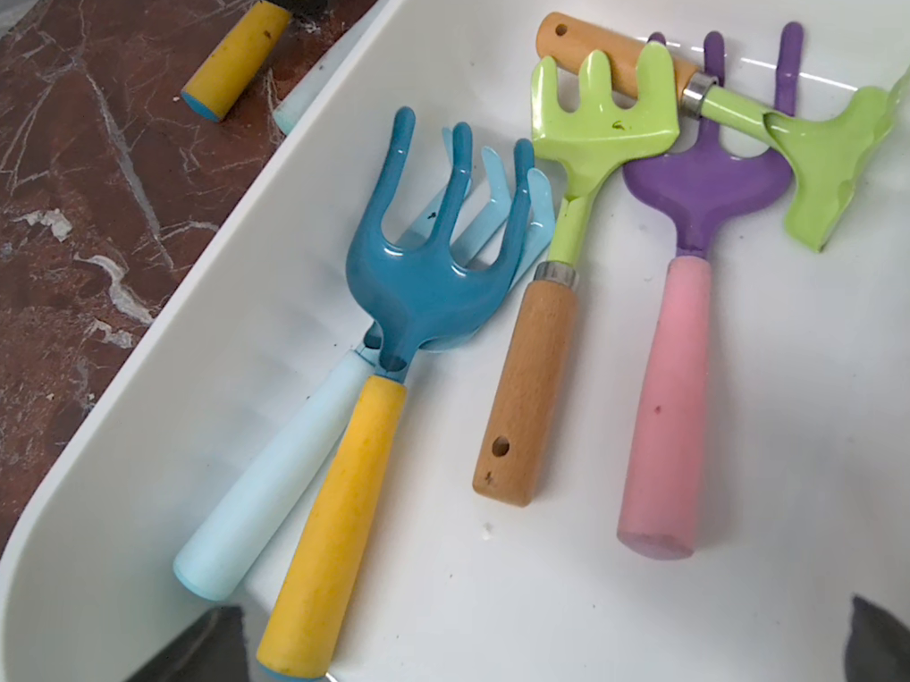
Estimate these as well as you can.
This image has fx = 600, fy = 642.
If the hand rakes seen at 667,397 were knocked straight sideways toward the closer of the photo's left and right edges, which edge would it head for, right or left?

right

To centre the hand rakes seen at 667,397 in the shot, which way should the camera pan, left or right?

right

